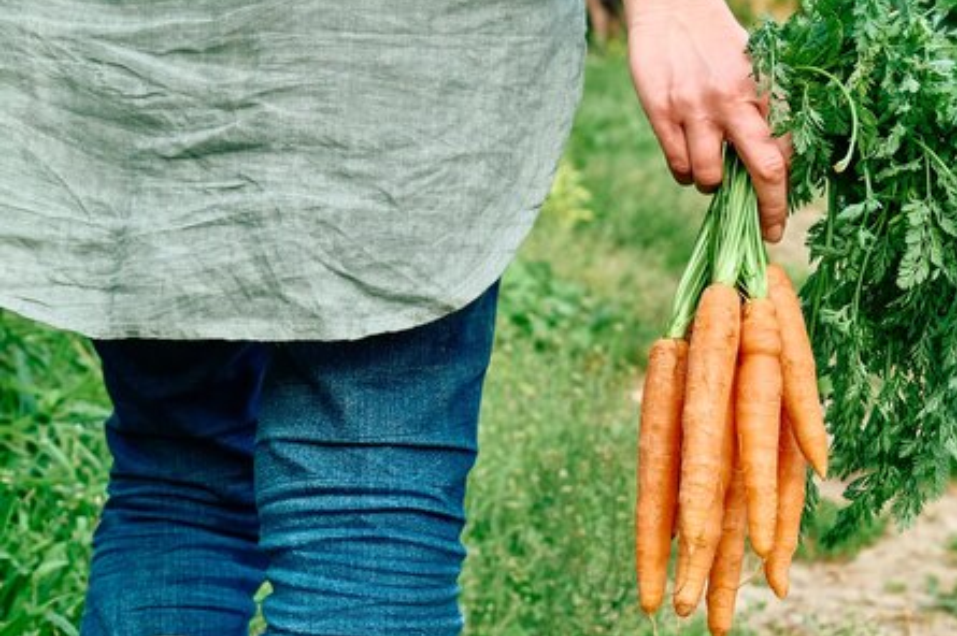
Relative to the camera, the bunch of carrot seen at (x=727, y=422) sits at a depth of 1.63 metres.
Of the two, the blue jeans seen at (x=295, y=516) and the carrot seen at (x=704, y=439), the one nearest the camera is the blue jeans.
The range from the camera to the green leafy foliage seen at (x=912, y=224) is 1.51 metres.
The distance from the camera to pixel (x=433, y=329) is 1.36 metres.
The real-world distance between the green leafy foliage seen at (x=912, y=224) and the blue jeans seen at (x=295, y=516) is approximately 0.43 metres.
Pixel (x=330, y=185) lies at roughly 1.33 metres from the camera.
The depth of pixel (x=310, y=170) is 1.33 metres.
From the viewpoint of this photo, pixel (x=448, y=389) is 1.37 metres away.
